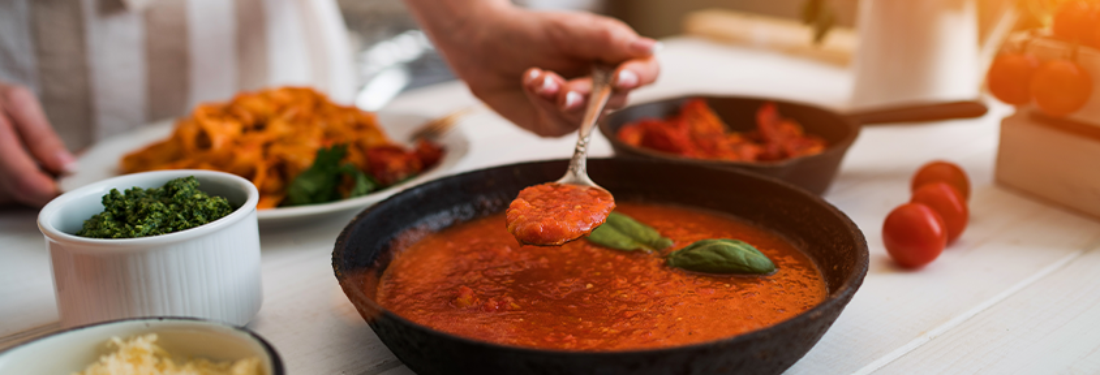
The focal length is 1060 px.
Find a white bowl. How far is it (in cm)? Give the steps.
Position in the image: (155, 261)
Opposite edges: (51, 258), (257, 255)
Size in pixels = √((257 − 51)² + (258 − 255)²) = 206 px
Actual size ≈ 9.5 cm
Distance = focal length × actual size / size in pixels = 1060 × 9.5 / 206 = 48.9 cm
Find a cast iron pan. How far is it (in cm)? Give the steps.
Position in the image: (800, 112)
Opposite edges: (605, 136), (985, 110)
Size in pixels = √((985 − 605)² + (136 − 110)²) = 381 px
Actual size ≈ 26.6 cm
Distance = focal length × actual size / size in pixels = 1060 × 26.6 / 381 = 74.0 cm
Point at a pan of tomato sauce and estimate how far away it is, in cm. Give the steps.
Position in the image: (593, 285)
Opposite edges: (378, 289), (824, 285)
Size in pixels = √((824 − 378)² + (289 − 285)²) = 446 px
Actual size ≈ 22.2 cm
Distance = focal length × actual size / size in pixels = 1060 × 22.2 / 446 = 52.8 cm
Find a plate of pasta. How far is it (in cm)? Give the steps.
Position in the image: (283, 150)
Opposite edges: (87, 150), (463, 154)
Size in pixels = √((463 − 87)² + (154 − 150)²) = 376 px
Actual size ≈ 25.1 cm
Distance = focal length × actual size / size in pixels = 1060 × 25.1 / 376 = 70.8 cm
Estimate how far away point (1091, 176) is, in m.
0.660
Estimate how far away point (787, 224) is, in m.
0.588
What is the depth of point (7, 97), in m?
0.710
